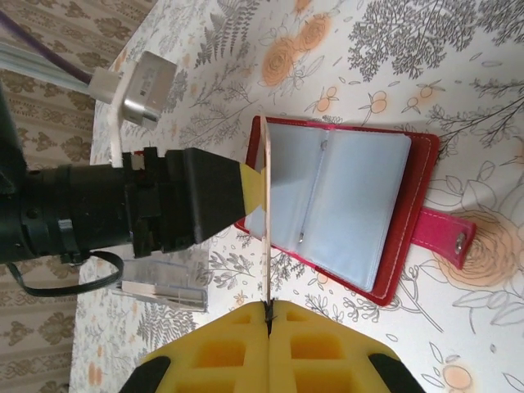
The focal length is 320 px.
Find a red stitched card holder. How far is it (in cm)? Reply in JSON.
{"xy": [422, 153], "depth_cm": 17.9}
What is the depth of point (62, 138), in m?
0.780
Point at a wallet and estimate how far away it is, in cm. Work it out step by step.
Position in the image: (350, 184)
Edges: (357, 292), (375, 129)
Apparent size = √((375 − 357)² + (292 − 129)²) = 164 px
Actual size ≈ 10.4 cm
Distance from the camera = focal length × actual size / apparent size = 320 × 10.4 / 164 = 20.3 cm
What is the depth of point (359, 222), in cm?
20.0
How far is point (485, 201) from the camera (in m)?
0.160
